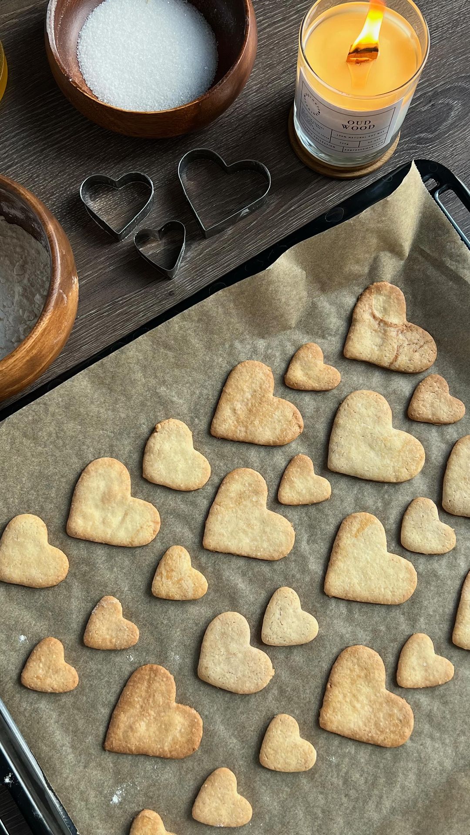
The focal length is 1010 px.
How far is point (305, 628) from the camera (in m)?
0.683
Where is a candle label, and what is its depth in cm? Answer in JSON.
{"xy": [344, 123], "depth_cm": 67.4}
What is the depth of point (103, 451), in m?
0.705
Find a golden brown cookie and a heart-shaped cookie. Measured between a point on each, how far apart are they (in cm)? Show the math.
Golden brown cookie: at (254, 408), depth ≈ 71.3 cm
Heart-shaped cookie: at (364, 701), depth ≈ 68.0 cm
Offset in the image plane ≈ 21.1 cm
Depth offset = 71.3 − 68.0 = 3.3 cm
Distance = √(offset in the image plane² + depth offset²) = √(21.1² + 3.3²) = 21.4 cm
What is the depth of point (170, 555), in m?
0.692
